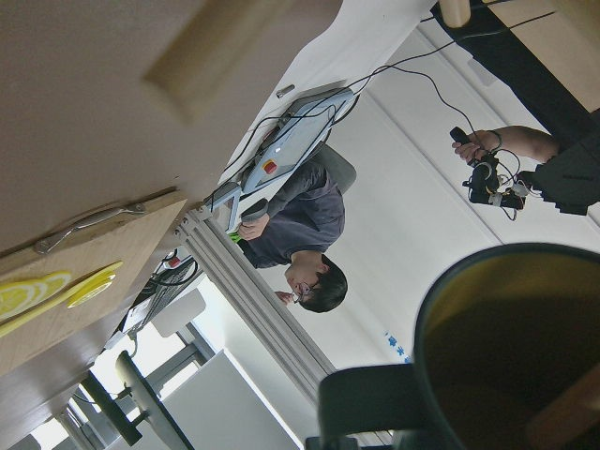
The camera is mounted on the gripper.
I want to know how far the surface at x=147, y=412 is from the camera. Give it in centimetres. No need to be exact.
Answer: 121
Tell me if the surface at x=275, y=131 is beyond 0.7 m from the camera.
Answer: Yes
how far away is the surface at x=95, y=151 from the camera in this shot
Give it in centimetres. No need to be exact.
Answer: 34
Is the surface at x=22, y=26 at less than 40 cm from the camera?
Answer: Yes
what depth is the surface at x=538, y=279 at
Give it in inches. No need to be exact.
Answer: 6
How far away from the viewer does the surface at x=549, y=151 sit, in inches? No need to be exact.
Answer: 51
